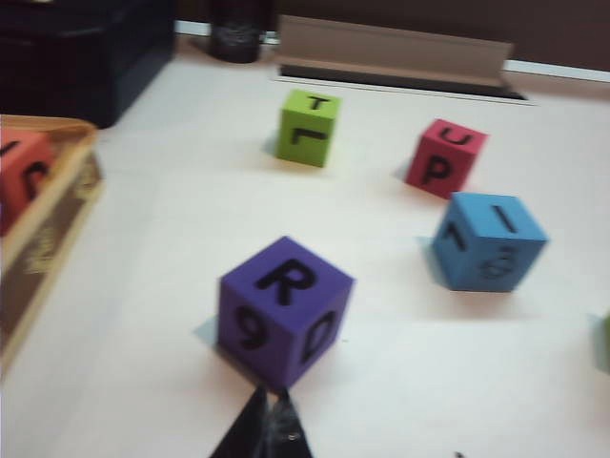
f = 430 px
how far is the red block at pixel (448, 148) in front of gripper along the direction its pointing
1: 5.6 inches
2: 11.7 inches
2
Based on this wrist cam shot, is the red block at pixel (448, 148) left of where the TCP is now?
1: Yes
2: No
2
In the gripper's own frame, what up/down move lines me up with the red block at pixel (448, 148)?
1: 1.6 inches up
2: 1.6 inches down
2
